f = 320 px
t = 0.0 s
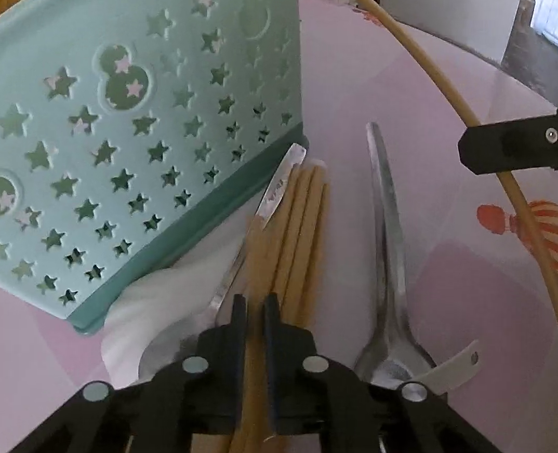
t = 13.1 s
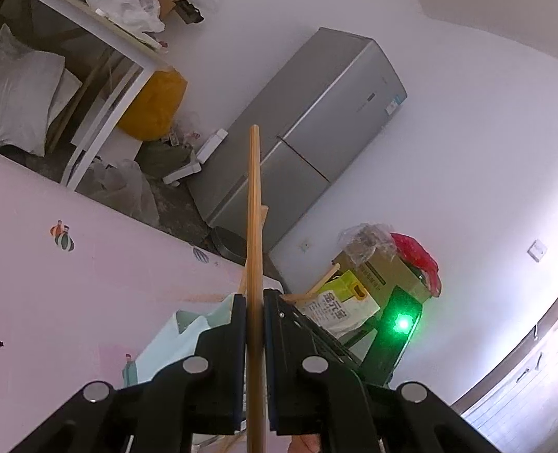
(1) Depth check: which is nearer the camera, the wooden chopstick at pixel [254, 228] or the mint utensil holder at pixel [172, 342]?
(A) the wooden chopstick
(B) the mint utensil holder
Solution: A
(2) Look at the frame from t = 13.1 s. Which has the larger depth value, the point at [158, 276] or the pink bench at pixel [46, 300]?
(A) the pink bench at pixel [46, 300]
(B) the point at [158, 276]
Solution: B
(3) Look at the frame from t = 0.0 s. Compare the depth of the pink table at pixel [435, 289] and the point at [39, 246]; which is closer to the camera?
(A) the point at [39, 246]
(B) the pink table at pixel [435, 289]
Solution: A
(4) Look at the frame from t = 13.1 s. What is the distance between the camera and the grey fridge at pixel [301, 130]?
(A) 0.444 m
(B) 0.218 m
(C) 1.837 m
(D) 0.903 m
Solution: C
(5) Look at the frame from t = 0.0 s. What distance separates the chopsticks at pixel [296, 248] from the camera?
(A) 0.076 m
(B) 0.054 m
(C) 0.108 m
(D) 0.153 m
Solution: D
